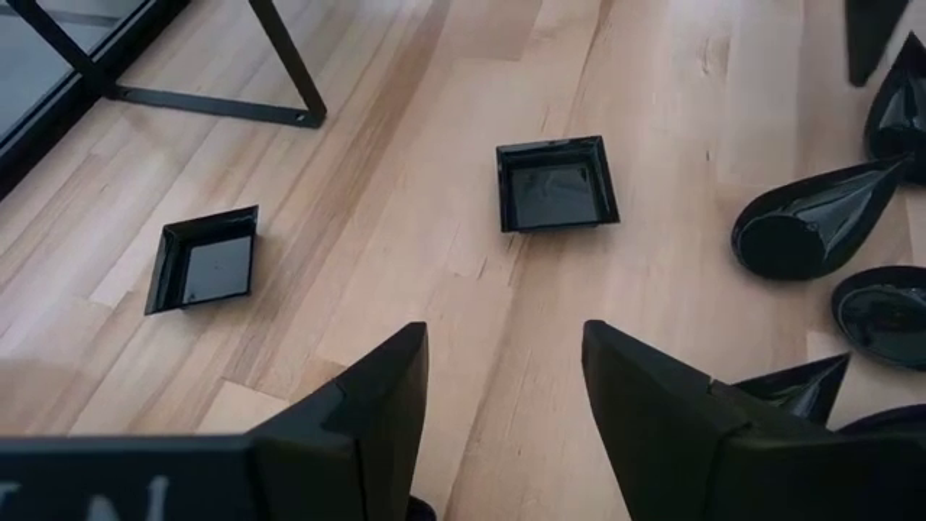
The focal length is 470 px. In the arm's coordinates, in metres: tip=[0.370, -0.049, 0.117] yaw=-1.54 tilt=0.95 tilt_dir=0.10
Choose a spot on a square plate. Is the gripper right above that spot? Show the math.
Square plate: at (204, 261)
Spot straight below the gripper: (518, 459)
Gap right in the picture ≈ -0.183 m
Gap up in the picture ≈ 0.117 m
Picture right, in the arm's axes = (cos(yaw), sin(yaw)) = (cos(-1.54), sin(-1.54)) = (0.031, -1.000)
Picture up, in the arm's axes = (-sin(yaw), cos(yaw)) = (1.000, 0.031)
Move = gap right · picture right + gap up · picture up = -0.183 · (0.031, -1.000) + 0.117 · (1.000, 0.031) = (0.111, 0.187) m
Target = tip + move = (0.370, -0.049) + (0.111, 0.187) = (0.481, 0.138) m
Length of the move = √(0.111² + 0.187²) = 0.217 m
Lined up (within 0.02 m)? 0.217 ≥ 0.02, so no
